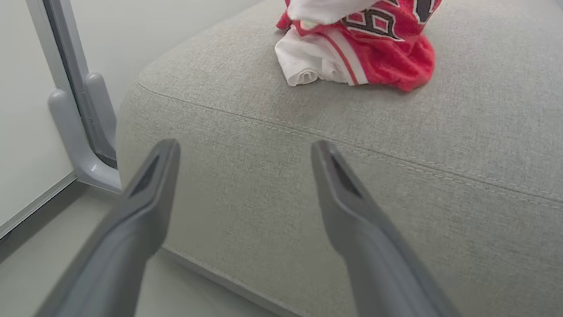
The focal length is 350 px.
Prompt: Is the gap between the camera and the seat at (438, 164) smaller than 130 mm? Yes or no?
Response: no

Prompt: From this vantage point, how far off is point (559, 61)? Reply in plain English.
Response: The camera is 360 mm from point (559, 61).

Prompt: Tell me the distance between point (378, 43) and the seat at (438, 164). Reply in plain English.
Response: Approximately 117 mm.

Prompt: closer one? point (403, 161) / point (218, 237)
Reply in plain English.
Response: Closer: point (403, 161)

